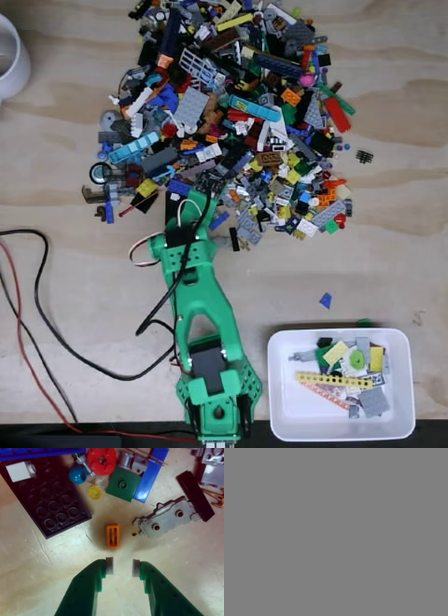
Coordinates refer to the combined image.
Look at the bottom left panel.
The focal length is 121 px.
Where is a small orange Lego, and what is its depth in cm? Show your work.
Position in the image: (112, 536)
Opposite edges: (112, 523), (113, 548)
Apparent size = sqrt((113 - 112)^2 + (548 - 523)^2) = 25 px
Real size ≈ 2.3 cm
Depth = focal length * real size / apparent size = 121 * 2.3 / 25 = 11.1 cm
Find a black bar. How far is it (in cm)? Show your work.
Position in the image: (194, 495)
Opposite edges: (182, 472), (209, 518)
Apparent size = sqrt((209 - 182)^2 + (518 - 472)^2) = 53 px
Real size ≈ 4.4 cm
Depth = focal length * real size / apparent size = 121 * 4.4 / 53 = 10.0 cm
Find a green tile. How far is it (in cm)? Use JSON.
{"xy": [123, 484], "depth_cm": 9.8}
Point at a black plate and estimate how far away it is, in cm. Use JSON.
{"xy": [45, 500], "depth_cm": 10.4}
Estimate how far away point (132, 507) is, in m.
0.106
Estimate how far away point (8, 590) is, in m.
0.144
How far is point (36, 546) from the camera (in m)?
0.122
